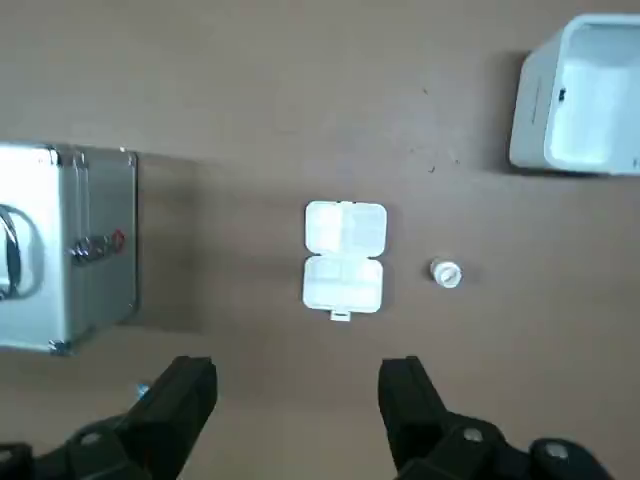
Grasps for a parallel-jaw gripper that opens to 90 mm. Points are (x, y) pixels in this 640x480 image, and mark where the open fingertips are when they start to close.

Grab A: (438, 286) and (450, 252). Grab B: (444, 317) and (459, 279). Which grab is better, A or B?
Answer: A

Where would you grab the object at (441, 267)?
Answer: [[427, 281], [458, 256]]

